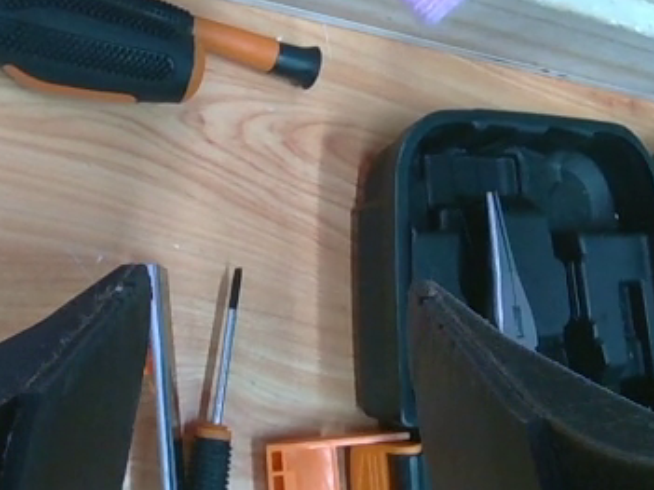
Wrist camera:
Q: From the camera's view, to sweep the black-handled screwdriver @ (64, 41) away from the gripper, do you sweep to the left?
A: yes
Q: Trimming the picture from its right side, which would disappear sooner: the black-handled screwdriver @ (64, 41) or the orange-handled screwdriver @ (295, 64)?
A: the orange-handled screwdriver
